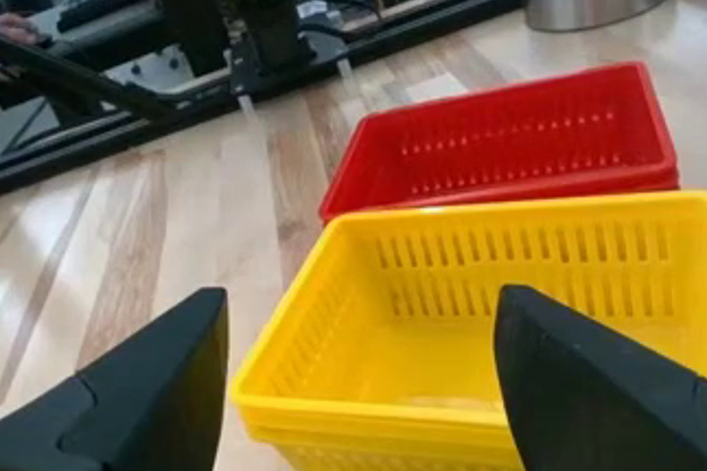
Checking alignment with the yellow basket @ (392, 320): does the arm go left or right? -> right
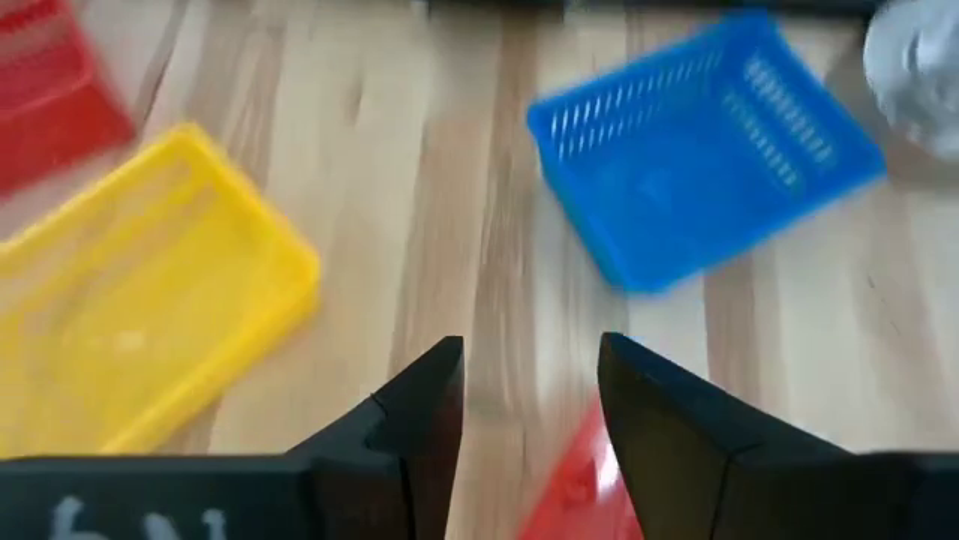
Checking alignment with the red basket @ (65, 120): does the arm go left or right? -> left
